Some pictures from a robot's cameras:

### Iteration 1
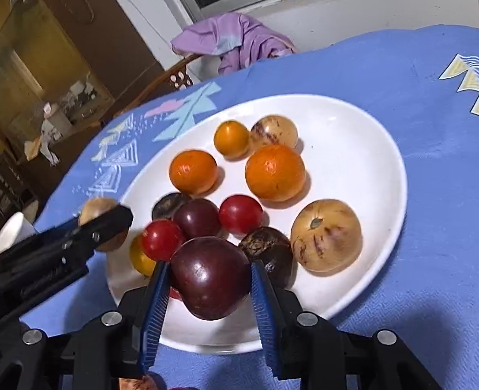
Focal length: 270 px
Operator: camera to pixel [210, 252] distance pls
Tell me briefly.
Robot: The camera is separated from pixel [210, 252] by 4.6 inches.

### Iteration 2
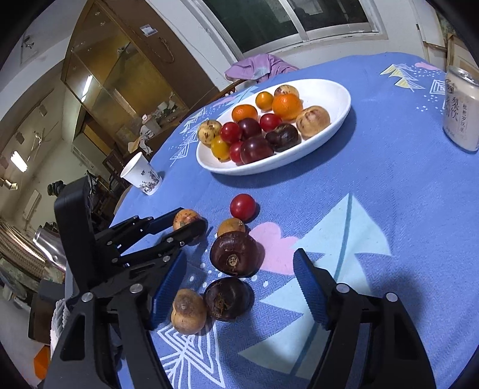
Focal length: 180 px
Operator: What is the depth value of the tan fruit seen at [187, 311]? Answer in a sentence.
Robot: The tan fruit seen at [187, 311] has a depth from the camera of 5.2 inches.
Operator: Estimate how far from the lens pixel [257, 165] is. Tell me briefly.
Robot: The range from the camera to pixel [257, 165] is 7.2 inches.
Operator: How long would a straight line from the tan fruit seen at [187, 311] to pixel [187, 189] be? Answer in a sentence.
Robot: Taking depth into account, the tan fruit seen at [187, 311] and pixel [187, 189] are 8.5 inches apart.

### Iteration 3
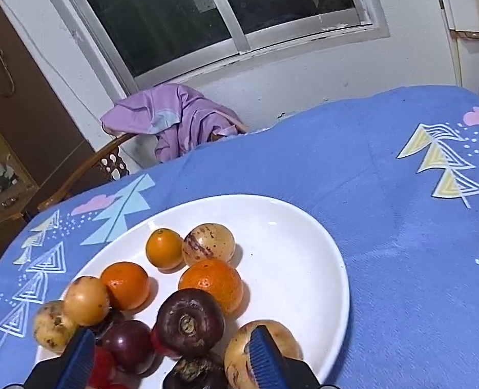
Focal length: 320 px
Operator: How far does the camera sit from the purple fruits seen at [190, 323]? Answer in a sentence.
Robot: Seen from the camera, the purple fruits seen at [190, 323] lie at a depth of 6.8 inches.
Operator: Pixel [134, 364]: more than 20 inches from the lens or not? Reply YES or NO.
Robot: NO
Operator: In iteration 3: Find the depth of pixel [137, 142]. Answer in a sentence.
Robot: From where the picture was taken, pixel [137, 142] is about 52.0 inches away.
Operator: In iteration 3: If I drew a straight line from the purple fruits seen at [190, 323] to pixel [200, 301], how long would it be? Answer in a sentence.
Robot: The vector from the purple fruits seen at [190, 323] to pixel [200, 301] has a length of 0.6 inches.
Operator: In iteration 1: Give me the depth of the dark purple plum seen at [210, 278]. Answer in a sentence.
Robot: The dark purple plum seen at [210, 278] appears at a camera distance of 4.3 inches.
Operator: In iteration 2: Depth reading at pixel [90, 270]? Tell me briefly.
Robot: Pixel [90, 270] has a depth from the camera of 4.2 inches.
